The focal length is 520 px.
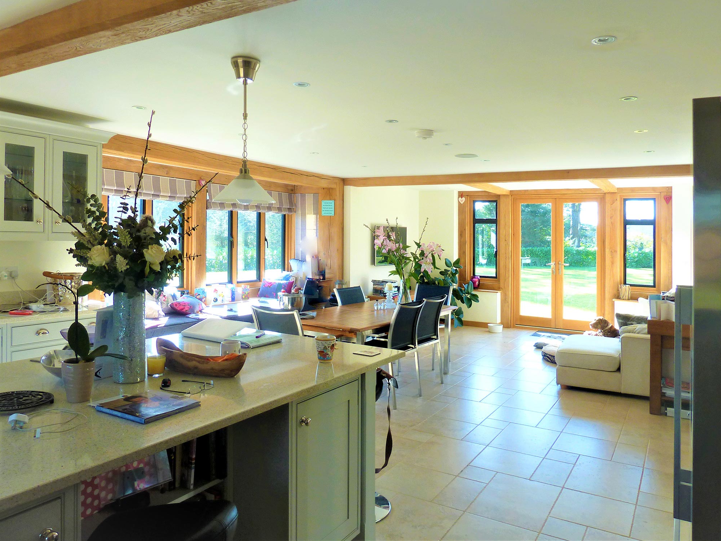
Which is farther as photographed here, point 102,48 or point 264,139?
point 264,139

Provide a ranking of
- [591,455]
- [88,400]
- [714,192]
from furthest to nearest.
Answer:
[591,455] → [88,400] → [714,192]

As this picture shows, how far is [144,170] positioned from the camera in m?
5.98

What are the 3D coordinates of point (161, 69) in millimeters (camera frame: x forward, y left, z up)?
(2764, 1063, 1076)

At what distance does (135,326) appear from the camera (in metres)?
1.87

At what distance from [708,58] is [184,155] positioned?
4.31 metres

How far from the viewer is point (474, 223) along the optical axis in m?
8.95

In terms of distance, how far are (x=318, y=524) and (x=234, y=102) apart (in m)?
2.59

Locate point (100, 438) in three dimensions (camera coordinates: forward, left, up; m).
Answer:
(1.37, 0.69, -0.44)

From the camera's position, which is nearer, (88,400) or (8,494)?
(8,494)

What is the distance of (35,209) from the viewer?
375 centimetres

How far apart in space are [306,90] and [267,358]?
1.67m

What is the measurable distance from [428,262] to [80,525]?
442cm

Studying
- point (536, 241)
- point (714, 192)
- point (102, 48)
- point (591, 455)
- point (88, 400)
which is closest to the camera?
point (714, 192)

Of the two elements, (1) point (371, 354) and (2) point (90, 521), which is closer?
(2) point (90, 521)

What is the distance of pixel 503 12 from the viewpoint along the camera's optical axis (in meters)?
2.04

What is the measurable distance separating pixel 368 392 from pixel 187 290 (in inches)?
180

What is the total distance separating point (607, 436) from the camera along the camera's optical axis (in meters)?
3.84

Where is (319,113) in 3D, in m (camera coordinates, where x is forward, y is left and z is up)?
(3.65, 0.29, 1.11)

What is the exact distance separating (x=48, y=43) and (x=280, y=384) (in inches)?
70.0

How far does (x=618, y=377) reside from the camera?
190 inches

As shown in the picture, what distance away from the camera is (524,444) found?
143 inches

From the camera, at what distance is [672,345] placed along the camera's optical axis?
4.41 metres
